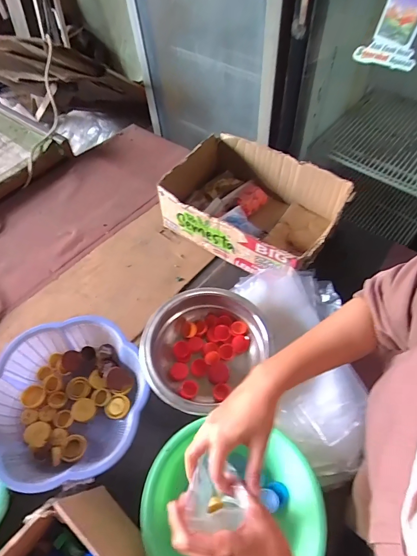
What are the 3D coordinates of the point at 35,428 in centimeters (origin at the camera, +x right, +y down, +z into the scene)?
(-29.1, 25.3, 56.4)

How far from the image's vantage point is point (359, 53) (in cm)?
72.5

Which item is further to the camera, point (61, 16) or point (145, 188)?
point (61, 16)

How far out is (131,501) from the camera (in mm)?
583

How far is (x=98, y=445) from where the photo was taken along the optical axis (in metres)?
0.569

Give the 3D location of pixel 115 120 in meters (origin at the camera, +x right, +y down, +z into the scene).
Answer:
(-0.420, -0.711, 1.512)

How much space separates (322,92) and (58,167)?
851 mm

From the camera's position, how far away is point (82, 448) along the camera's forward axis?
0.559m

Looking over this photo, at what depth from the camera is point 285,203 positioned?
34.62 inches

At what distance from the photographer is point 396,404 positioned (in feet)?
1.028

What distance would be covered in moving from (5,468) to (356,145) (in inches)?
47.38

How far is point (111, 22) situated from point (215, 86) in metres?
0.890

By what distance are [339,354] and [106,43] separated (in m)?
2.034

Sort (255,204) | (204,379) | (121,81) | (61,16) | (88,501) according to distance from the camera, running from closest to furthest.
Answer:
(88,501) → (204,379) → (255,204) → (121,81) → (61,16)

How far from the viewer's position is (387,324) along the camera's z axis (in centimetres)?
37.4

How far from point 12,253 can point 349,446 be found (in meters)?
0.818

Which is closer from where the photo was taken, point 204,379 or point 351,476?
point 351,476

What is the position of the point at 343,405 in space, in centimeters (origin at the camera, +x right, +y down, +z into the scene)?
(21.9, 20.7, 54.2)

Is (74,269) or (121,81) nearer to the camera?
(74,269)

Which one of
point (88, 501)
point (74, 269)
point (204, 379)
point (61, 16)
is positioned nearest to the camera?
point (88, 501)

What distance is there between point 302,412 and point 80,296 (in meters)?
0.500

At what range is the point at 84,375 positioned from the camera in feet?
2.032

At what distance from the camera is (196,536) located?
1.066 feet
